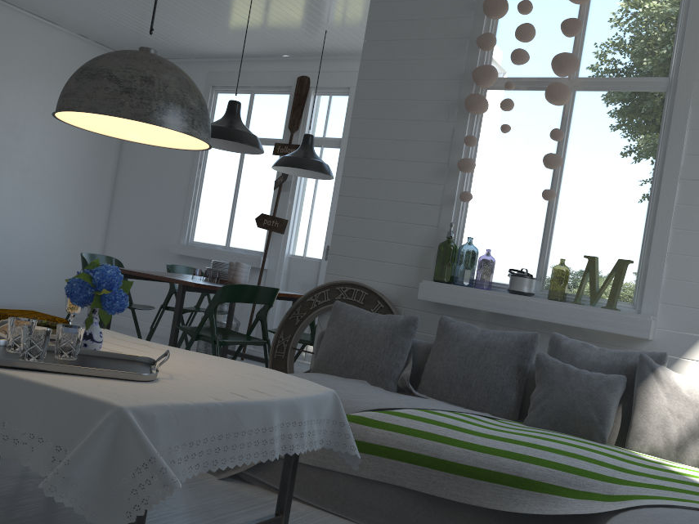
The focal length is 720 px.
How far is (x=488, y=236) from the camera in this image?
4895mm

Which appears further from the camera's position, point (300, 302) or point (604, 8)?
point (300, 302)

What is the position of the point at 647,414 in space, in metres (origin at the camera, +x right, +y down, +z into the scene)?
(1.47, 0.76, 3.55)

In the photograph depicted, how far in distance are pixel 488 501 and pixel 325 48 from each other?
6.24m

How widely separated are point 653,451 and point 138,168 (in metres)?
8.10

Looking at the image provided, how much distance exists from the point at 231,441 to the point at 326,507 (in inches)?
53.9

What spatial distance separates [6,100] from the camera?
8.71 metres

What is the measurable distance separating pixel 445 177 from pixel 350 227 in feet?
2.68

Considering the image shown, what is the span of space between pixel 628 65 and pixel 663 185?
0.83m

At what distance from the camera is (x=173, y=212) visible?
9.56 meters

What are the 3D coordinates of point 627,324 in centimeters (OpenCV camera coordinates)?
(161, 36, 416)

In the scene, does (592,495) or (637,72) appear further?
(637,72)

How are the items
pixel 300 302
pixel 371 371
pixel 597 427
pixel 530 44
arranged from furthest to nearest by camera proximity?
pixel 300 302 → pixel 530 44 → pixel 371 371 → pixel 597 427

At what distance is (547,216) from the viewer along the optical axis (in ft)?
15.4

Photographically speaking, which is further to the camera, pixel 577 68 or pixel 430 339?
pixel 430 339

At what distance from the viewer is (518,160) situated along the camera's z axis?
4.84m

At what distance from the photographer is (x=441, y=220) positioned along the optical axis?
5.00 m

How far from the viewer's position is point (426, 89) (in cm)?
518

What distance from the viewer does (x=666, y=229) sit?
4.25 m

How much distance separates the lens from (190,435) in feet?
7.32

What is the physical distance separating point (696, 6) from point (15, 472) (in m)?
4.50

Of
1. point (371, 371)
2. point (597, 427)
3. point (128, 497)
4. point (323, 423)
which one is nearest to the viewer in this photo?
point (128, 497)

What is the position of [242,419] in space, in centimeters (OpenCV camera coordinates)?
(-35, 52, 240)
